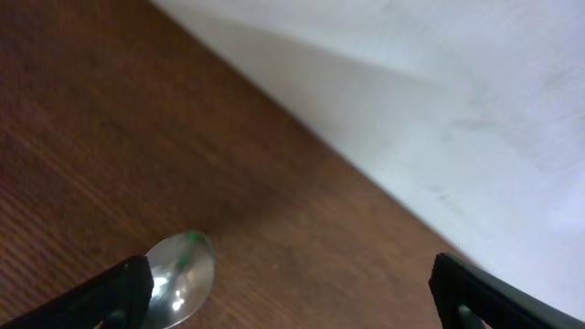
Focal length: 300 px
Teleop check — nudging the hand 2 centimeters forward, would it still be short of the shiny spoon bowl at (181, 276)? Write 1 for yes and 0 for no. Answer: 0
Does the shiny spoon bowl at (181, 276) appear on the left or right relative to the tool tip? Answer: left
